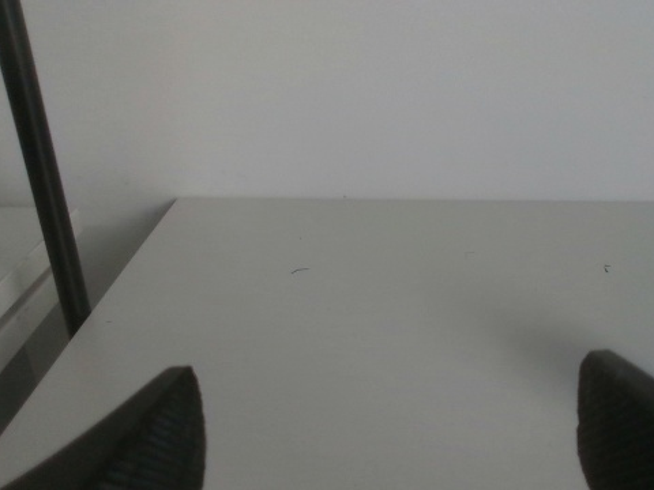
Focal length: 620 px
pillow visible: no
